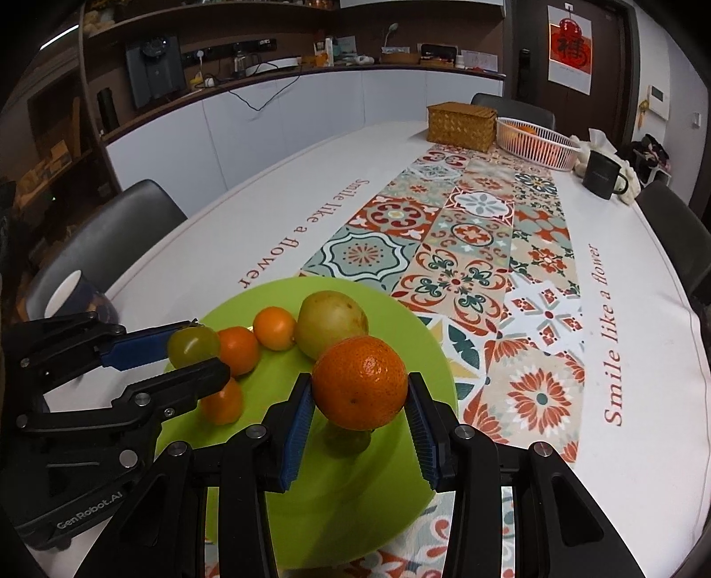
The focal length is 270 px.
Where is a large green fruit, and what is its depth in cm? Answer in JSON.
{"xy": [329, 318], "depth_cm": 17.3}
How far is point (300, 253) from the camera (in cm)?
29.7
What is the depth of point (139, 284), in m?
0.296
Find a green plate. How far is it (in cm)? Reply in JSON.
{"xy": [346, 506], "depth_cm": 12.4}
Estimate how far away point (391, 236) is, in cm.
30.6
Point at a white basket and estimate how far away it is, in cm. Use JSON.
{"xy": [549, 149], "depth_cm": 45.4}
